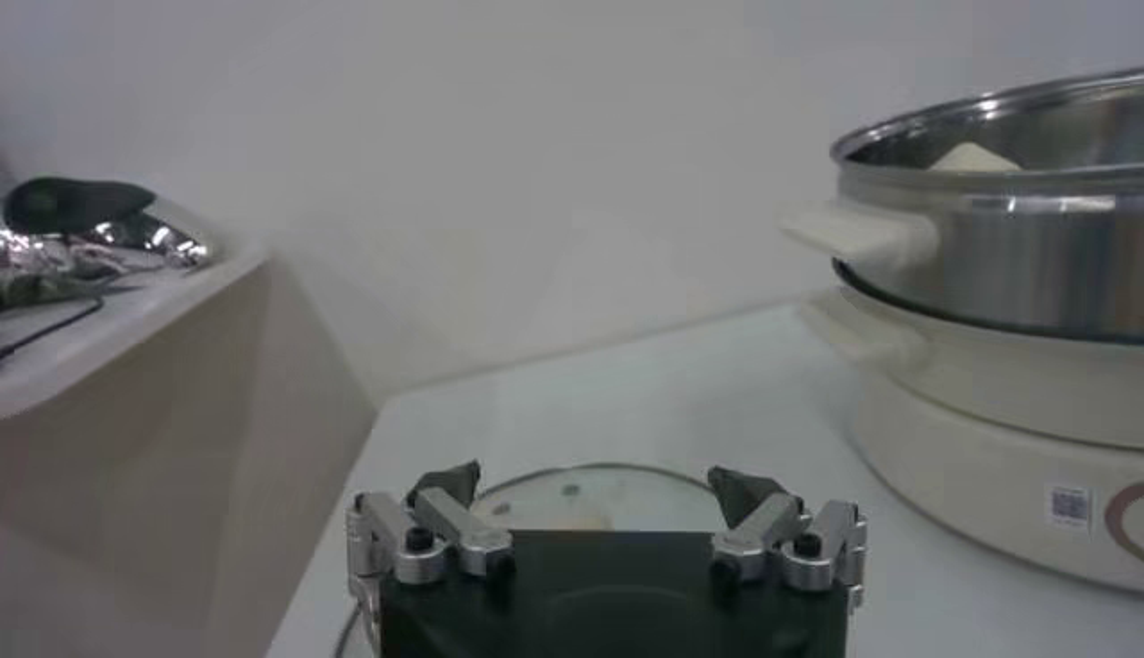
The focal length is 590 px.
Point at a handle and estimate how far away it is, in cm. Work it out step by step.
Pixel: (864, 233)
Edge pixels: (790, 220), (935, 248)
Span in pixels = √((935 − 790)² + (248 − 220)²) = 148 px
True span ≈ 7.9 cm
Distance from the camera = focal length × true span ÷ span in pixels = 590 × 7.9 ÷ 148 = 31.5 cm
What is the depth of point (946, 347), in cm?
30.0
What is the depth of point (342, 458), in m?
0.73
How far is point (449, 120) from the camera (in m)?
0.60
